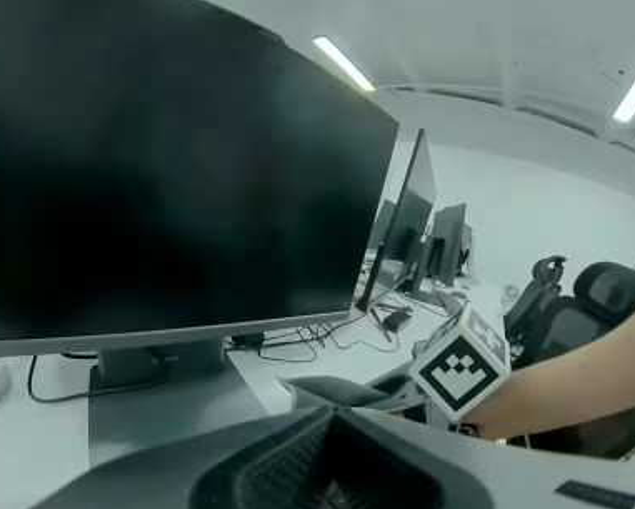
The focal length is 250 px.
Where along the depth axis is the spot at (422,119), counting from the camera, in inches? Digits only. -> 152.4
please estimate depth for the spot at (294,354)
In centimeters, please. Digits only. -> 46.4
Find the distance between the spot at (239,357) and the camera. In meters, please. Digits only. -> 0.410
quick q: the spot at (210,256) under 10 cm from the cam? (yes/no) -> No
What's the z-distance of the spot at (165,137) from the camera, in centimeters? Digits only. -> 18.9
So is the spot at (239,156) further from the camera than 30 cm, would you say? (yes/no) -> No
